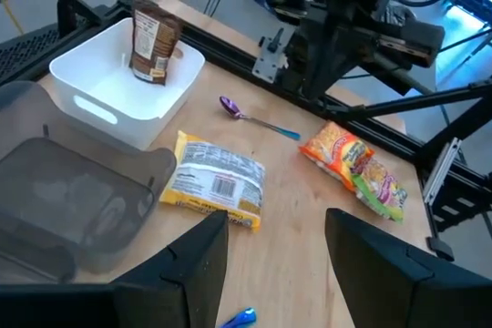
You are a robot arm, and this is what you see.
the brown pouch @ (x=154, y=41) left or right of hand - left
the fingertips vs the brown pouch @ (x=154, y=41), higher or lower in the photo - lower
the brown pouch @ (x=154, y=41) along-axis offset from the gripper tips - 38.9 centimetres
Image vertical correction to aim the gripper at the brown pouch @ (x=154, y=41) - up
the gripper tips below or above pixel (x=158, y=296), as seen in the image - above
